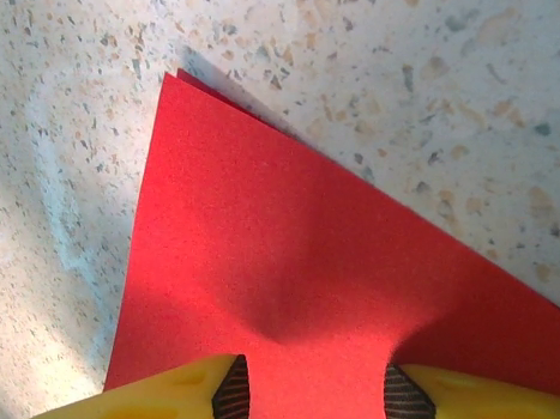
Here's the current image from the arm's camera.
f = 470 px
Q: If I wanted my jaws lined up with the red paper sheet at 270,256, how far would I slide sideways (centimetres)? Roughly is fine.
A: left: 1 centimetre
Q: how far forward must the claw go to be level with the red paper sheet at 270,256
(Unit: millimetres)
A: ~14 millimetres
